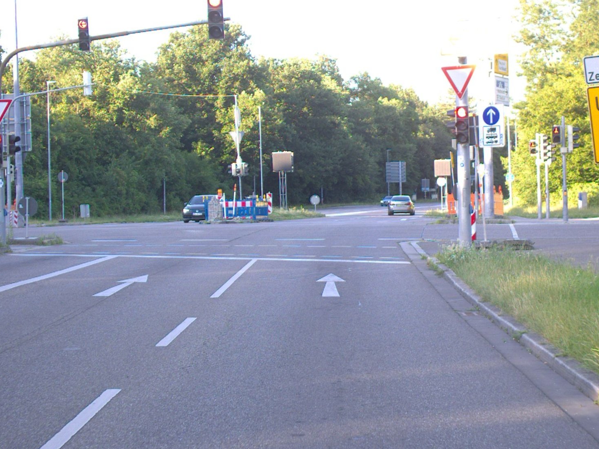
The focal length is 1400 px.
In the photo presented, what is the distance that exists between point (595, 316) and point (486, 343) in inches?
44.9

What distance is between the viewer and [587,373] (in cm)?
1102

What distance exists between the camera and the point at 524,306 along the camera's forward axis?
52.1 feet

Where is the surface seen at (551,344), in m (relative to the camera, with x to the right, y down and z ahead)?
(2.33, 1.10, 12.84)

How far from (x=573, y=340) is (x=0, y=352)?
5255 millimetres

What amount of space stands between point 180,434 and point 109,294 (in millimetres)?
11499

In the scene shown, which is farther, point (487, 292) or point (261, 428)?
point (487, 292)

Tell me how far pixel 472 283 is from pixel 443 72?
955cm

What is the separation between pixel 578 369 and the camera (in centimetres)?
1117

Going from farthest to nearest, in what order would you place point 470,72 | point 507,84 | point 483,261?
point 507,84
point 470,72
point 483,261

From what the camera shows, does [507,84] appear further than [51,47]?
Yes

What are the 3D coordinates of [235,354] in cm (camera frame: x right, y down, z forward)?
(-59, 120, 1298)

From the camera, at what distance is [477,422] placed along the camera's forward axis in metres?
9.14

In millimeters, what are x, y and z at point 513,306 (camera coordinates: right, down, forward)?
(2551, 977, 16590)

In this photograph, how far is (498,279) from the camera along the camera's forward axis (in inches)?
764

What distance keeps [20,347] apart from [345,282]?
31.2 ft

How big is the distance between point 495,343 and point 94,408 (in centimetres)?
522

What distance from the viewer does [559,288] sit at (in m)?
16.4

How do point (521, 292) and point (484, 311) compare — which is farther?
point (484, 311)

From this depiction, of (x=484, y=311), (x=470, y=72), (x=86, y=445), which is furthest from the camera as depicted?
(x=470, y=72)

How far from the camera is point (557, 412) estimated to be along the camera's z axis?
9521 millimetres

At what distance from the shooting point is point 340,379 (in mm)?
11113

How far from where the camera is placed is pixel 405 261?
27814mm
